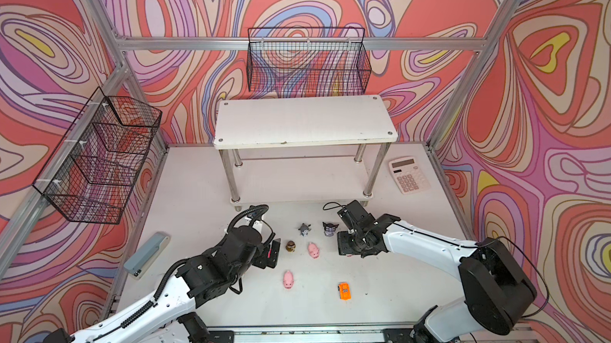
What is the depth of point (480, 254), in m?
0.488
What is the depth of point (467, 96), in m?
1.043
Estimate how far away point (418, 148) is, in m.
1.238
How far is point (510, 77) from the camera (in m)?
0.835
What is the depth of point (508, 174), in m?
0.842
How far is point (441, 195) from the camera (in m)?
1.076
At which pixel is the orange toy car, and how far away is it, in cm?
(343, 288), 82.3 cm
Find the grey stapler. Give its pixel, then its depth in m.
(149, 252), 0.870 m
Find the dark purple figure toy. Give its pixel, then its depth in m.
(329, 228), 0.920 m
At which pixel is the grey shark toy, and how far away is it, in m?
(304, 229), 0.936 m
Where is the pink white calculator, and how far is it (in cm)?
(408, 176), 109.8 cm
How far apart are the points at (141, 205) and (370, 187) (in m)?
0.859
